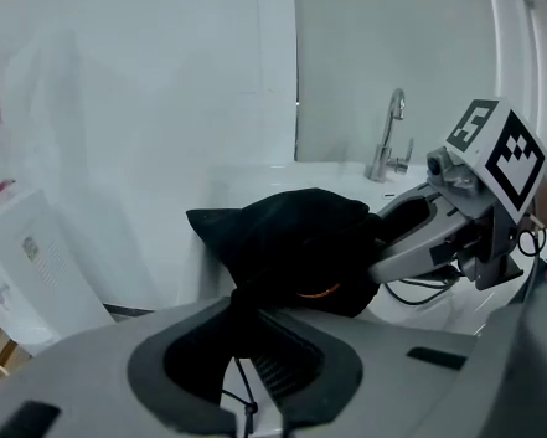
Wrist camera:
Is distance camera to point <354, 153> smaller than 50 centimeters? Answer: nope
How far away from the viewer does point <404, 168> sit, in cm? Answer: about 49.5 centimeters
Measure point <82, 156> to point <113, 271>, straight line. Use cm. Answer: about 51.1 centimeters
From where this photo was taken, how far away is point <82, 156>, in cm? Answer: about 38.8 centimeters
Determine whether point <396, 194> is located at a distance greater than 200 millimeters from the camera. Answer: yep
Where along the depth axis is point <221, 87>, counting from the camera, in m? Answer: about 0.401 meters
